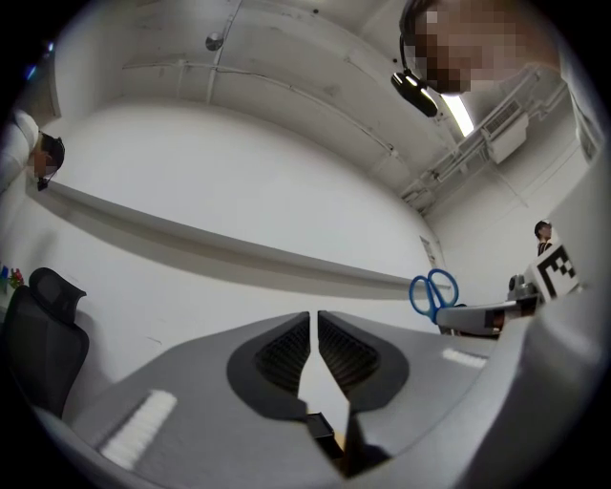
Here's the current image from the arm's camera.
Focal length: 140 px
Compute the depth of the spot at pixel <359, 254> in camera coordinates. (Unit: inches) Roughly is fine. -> 36 inches
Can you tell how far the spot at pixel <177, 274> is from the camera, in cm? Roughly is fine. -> 53 centimeters
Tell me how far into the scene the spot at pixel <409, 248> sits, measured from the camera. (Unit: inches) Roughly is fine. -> 54 inches
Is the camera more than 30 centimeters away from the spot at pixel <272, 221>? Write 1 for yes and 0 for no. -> 1
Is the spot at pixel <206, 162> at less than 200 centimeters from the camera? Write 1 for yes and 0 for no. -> 1
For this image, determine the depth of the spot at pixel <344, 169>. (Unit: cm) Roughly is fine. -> 154 centimeters
